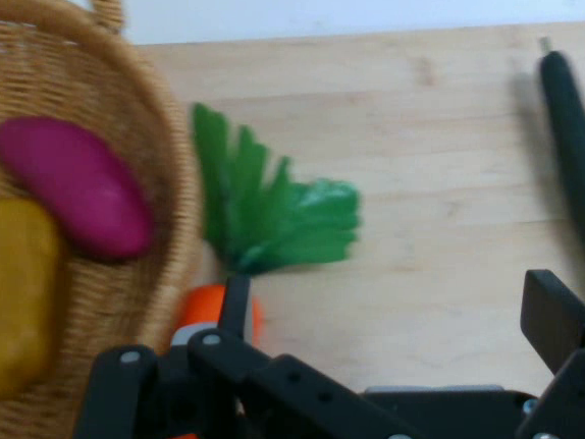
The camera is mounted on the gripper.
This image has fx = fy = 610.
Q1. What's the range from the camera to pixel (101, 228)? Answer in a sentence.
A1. The depth is 291 mm.

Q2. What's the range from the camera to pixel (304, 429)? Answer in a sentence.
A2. The depth is 104 mm.

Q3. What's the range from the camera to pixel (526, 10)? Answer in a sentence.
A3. The depth is 420 mm.

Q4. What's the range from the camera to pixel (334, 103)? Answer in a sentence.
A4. The depth is 384 mm.

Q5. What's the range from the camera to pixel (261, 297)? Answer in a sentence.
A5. The depth is 328 mm.

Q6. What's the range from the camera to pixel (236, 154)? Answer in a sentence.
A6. The depth is 324 mm.

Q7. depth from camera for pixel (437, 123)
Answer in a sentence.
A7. It's roughly 380 mm from the lens.

